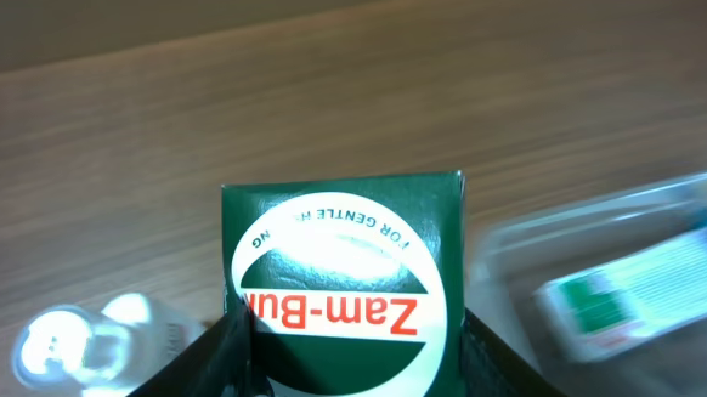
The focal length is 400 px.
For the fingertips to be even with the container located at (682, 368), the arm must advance 4.4 inches.
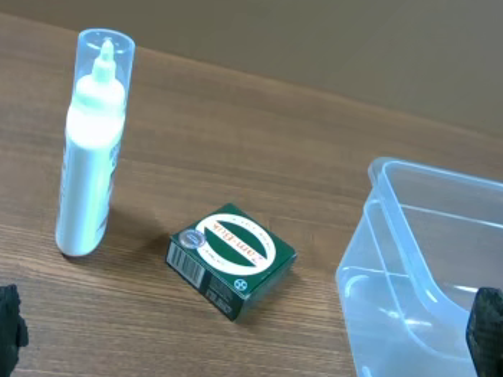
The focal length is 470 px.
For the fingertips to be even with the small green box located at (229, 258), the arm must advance 6.5 inches.
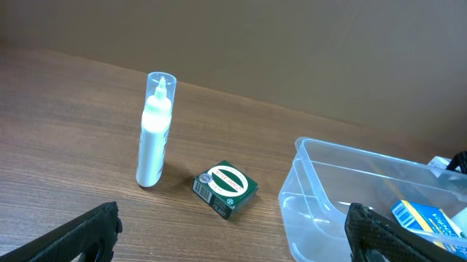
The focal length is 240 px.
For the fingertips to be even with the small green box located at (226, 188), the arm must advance 6.5 inches.
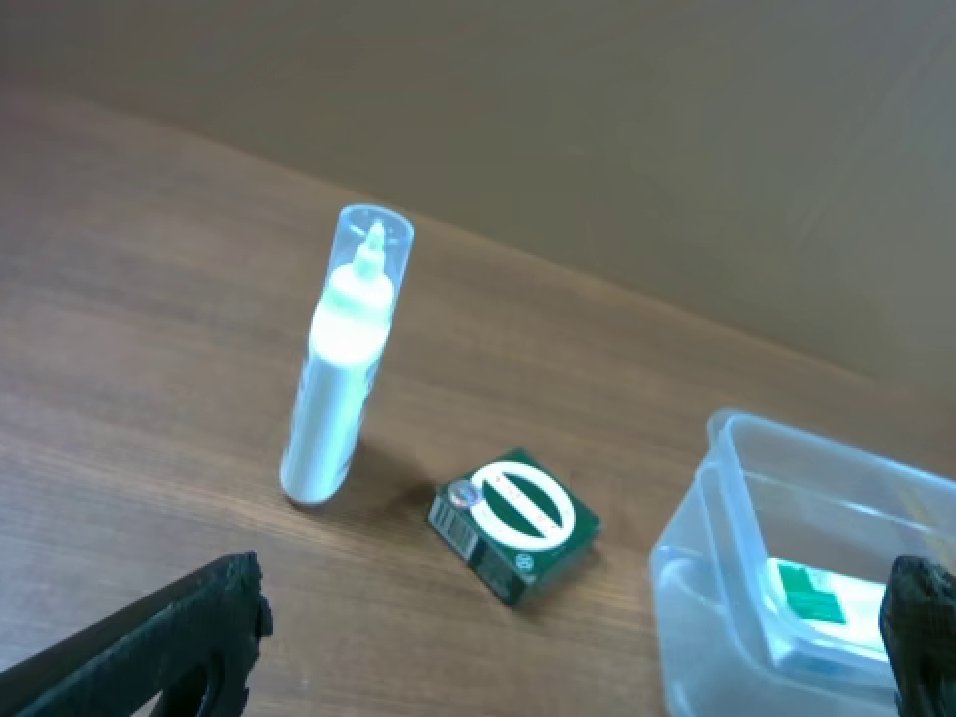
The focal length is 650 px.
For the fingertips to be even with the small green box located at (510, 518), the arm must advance 6.9 inches.
